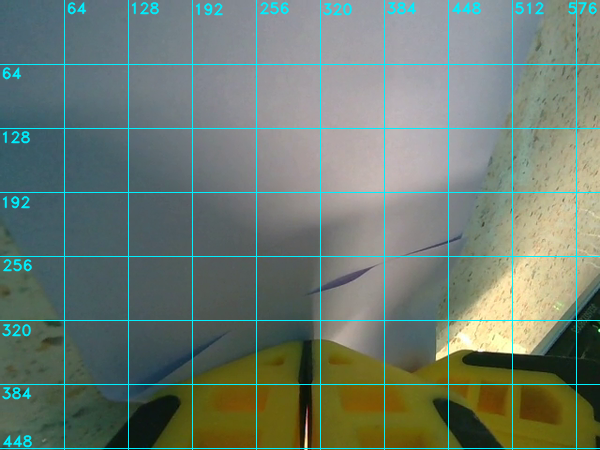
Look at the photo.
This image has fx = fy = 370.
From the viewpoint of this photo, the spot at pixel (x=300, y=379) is 7.2 cm away.
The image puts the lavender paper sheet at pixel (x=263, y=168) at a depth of 6.6 cm.
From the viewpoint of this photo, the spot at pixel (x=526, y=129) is 12.7 cm away.
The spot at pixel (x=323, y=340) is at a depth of 8.6 cm.
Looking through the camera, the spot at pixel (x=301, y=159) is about 7.0 cm away.
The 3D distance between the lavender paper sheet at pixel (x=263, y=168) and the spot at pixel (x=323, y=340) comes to 4.5 cm.
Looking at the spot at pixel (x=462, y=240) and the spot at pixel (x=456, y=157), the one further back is the spot at pixel (x=462, y=240).
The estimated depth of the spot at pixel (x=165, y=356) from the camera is 6.8 cm.
